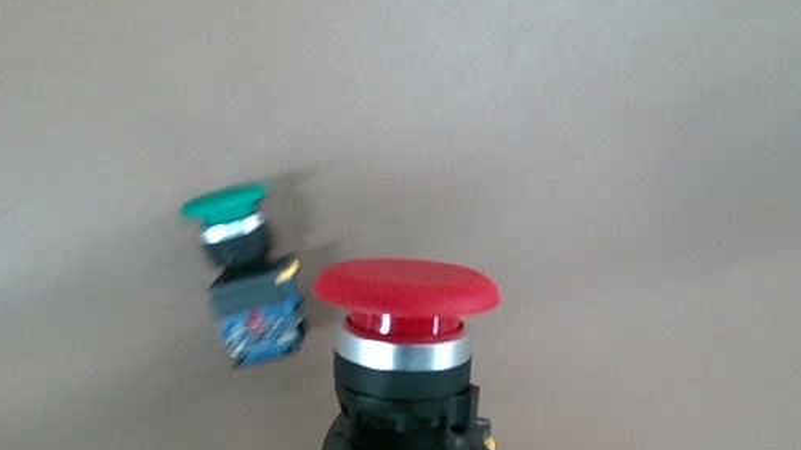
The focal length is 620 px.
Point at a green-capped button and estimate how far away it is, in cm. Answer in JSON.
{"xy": [229, 204], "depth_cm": 26.6}
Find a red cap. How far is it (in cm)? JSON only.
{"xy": [401, 300], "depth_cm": 12.2}
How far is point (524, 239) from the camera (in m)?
0.30
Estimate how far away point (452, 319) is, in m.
0.13
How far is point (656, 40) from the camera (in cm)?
28.3
